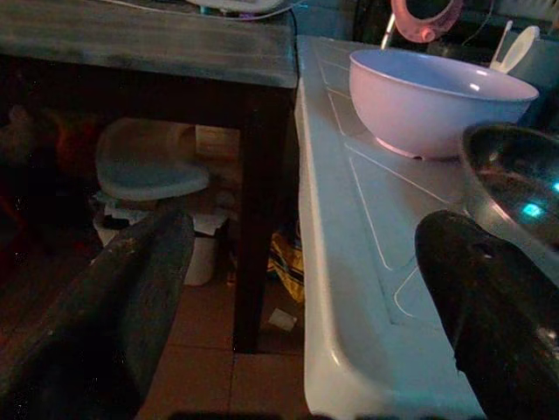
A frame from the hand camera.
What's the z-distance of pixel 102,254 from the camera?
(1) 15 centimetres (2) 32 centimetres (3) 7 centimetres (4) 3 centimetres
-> (3)
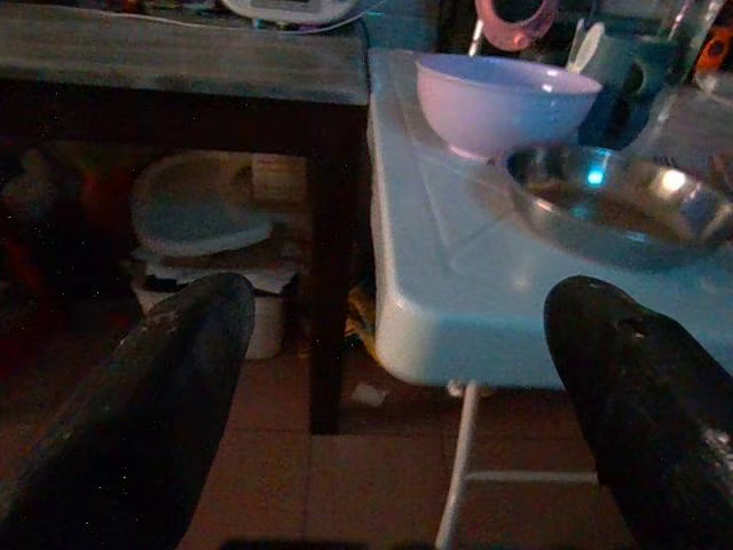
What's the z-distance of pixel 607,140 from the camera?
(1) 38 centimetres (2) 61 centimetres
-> (1)
